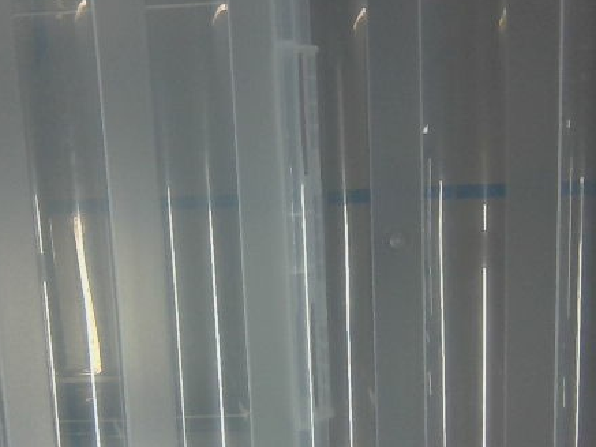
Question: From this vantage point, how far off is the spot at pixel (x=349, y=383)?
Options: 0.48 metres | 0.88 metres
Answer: 0.48 metres

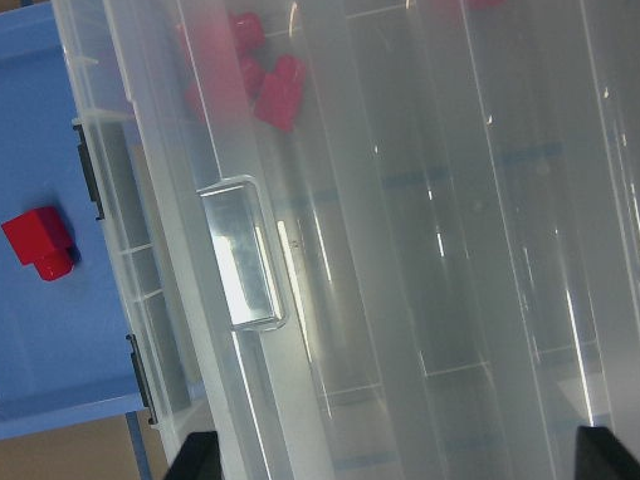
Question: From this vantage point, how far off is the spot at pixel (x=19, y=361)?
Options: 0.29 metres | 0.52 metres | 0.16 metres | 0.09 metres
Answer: 0.52 metres

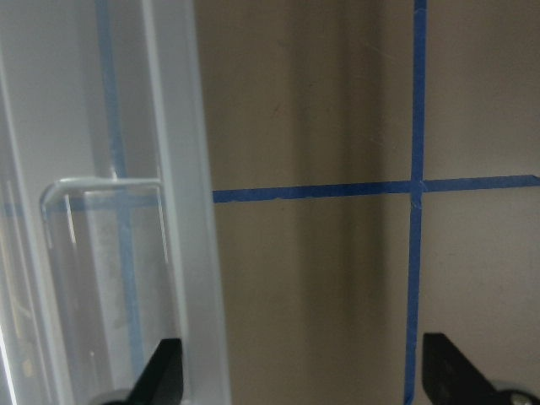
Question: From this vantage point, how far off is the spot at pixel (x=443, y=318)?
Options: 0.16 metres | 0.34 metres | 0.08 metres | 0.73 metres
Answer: 0.34 metres

